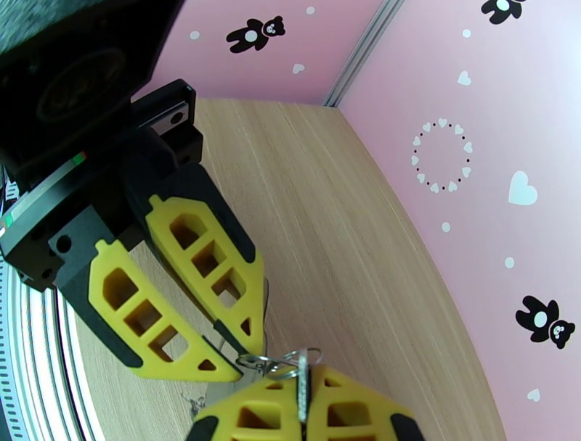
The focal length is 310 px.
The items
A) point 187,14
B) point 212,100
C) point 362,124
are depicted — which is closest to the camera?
point 187,14

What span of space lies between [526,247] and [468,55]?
1.402ft

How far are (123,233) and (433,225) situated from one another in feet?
2.177

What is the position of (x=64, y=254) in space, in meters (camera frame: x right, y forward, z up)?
(-0.075, 0.073, -0.008)

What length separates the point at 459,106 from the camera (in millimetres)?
558

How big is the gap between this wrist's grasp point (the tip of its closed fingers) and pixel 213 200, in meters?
0.067

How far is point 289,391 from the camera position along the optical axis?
0.242 feet

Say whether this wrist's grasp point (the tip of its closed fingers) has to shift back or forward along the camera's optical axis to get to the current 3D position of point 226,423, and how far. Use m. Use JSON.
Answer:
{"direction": "back", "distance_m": 0.031}

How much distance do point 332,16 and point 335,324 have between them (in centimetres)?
73.8

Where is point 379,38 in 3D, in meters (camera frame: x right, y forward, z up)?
(0.224, 0.714, 0.540)

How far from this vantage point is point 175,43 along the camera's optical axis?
55.6 centimetres

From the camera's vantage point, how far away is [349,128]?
827 mm

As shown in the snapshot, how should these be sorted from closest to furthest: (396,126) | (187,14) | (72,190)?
(72,190) → (187,14) → (396,126)

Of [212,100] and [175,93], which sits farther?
[212,100]

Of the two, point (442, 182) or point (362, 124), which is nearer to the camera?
point (442, 182)

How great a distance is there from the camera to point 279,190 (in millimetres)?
580

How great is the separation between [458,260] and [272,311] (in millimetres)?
428

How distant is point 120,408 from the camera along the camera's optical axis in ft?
0.879

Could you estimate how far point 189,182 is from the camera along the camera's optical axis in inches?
3.84

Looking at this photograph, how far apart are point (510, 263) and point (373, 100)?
55.0cm

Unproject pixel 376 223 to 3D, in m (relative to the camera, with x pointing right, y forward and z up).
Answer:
(0.162, 0.640, 0.010)

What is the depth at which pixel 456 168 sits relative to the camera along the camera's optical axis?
1.941 feet

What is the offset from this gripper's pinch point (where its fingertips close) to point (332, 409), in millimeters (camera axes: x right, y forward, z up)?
(6, -20, 1)

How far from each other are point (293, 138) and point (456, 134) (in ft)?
1.233

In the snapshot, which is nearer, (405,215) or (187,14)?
(187,14)

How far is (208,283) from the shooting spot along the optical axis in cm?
9.3

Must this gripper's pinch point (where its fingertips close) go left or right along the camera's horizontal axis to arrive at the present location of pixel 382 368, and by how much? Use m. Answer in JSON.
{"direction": "right", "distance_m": 0.133}
